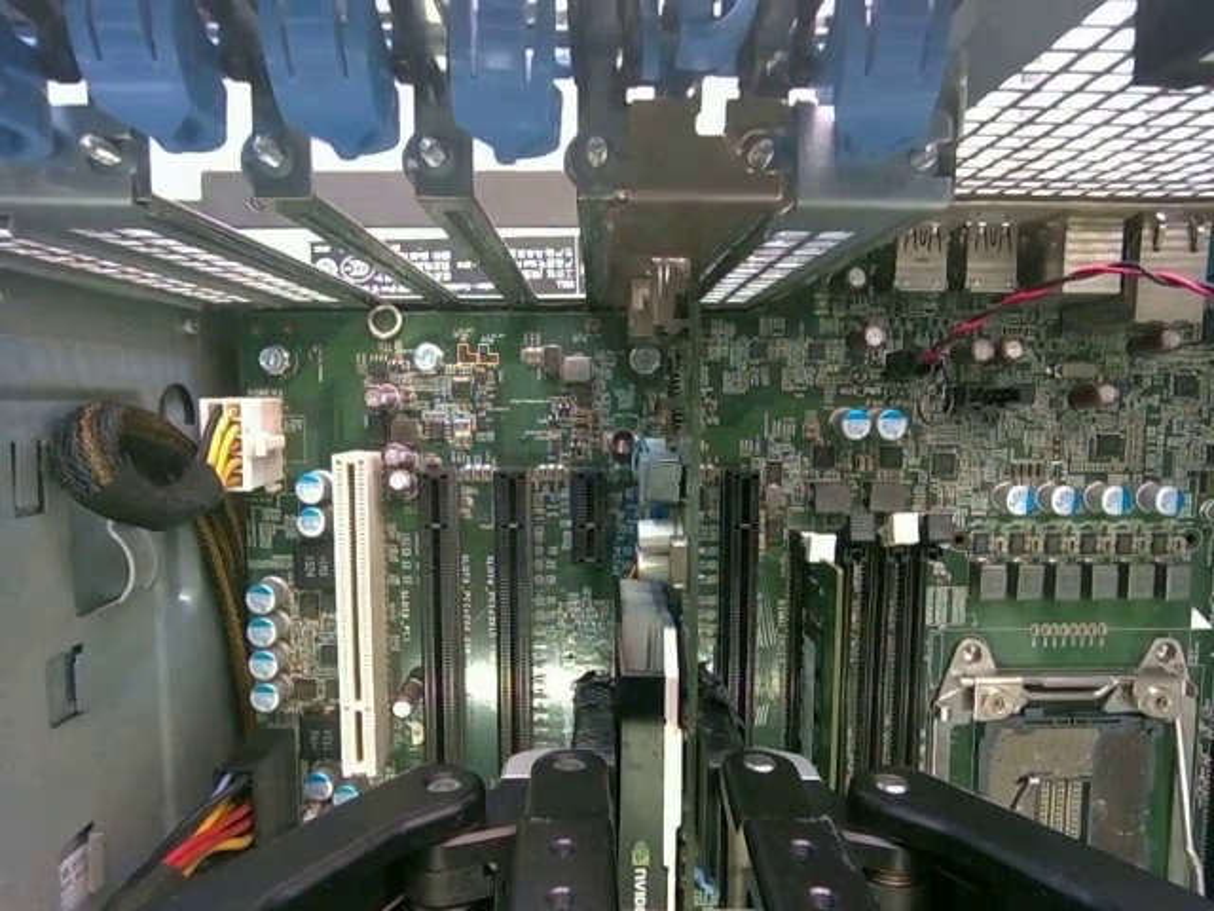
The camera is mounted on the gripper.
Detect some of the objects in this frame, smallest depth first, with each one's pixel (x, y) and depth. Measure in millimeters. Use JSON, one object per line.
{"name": "blue plastic latch", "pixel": [329, 65], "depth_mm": 77}
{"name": "blue plastic latch", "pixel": [154, 67], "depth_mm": 78}
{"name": "blue plastic latch", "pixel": [886, 73], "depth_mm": 79}
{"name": "blue plastic latch", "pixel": [505, 95], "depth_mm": 81}
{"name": "blue plastic latch", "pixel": [708, 44], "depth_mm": 82}
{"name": "black braided cable bundle", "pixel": [126, 464], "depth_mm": 145}
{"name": "white power connector", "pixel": [260, 435], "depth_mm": 187}
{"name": "red and black wire", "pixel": [936, 353], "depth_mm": 196}
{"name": "green computer motherboard", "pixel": [994, 579], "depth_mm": 206}
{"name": "metal CPU socket", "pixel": [1106, 760], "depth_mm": 212}

